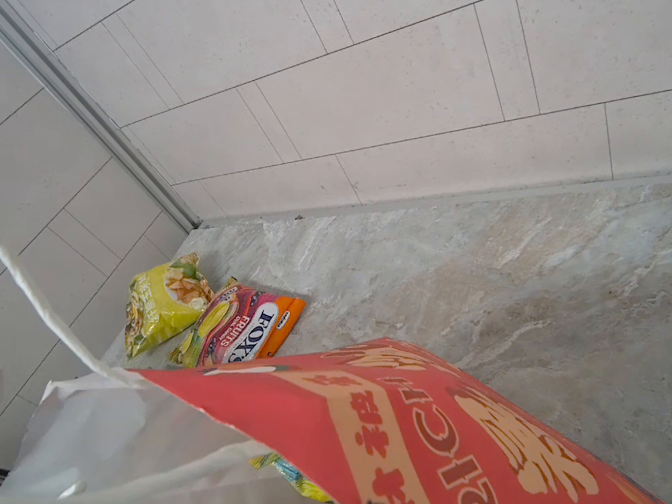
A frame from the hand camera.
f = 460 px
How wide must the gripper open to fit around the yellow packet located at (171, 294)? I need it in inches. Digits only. 4.9
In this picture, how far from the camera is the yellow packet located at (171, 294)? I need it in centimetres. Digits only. 65.1
